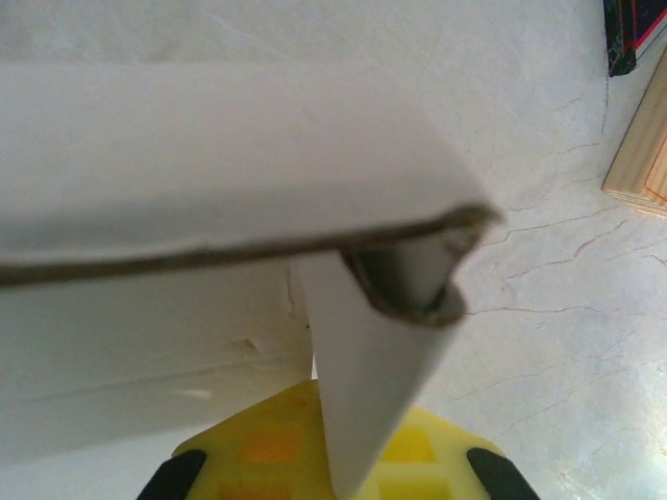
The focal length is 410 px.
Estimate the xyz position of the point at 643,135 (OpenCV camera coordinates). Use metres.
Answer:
(0.117, -0.043, 0.150)

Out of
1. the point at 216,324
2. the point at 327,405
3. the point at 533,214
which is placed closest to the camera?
the point at 327,405

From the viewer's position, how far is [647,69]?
5.90 inches

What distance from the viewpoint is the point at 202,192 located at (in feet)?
0.347

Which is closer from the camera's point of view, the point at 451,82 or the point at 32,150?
the point at 32,150

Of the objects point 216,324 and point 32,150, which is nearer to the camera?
point 32,150

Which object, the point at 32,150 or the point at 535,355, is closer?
the point at 32,150

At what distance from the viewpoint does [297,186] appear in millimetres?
113

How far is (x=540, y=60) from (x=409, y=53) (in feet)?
0.162

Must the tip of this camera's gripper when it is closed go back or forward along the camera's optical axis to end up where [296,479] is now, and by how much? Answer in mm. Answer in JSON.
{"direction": "back", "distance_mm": 35}

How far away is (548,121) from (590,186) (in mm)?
33

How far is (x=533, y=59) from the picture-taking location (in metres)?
0.136

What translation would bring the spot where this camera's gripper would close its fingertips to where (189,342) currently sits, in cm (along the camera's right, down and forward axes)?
(-4.3, -0.8, 2.9)

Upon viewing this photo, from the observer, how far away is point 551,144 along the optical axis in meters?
0.145

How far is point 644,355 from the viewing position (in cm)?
18.5

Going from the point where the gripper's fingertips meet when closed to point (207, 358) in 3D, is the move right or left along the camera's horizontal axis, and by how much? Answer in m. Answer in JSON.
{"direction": "left", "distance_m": 0.038}

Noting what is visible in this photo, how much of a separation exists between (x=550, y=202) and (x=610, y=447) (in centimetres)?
12.8

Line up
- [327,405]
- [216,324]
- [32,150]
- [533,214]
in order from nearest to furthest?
[327,405] < [32,150] < [216,324] < [533,214]

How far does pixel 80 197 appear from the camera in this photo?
0.098 meters

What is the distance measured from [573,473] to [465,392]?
0.271 ft

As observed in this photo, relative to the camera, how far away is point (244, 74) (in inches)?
4.38

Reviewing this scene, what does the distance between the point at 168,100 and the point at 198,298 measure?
0.055m

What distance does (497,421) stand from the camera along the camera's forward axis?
0.543 ft

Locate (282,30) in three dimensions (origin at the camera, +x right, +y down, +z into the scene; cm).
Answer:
(-1.3, -6.0, 11.1)

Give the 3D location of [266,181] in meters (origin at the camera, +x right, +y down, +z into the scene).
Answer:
(-0.017, -0.019, 0.111)

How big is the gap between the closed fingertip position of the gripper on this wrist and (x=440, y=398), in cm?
7.6

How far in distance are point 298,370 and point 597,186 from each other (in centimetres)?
13.2
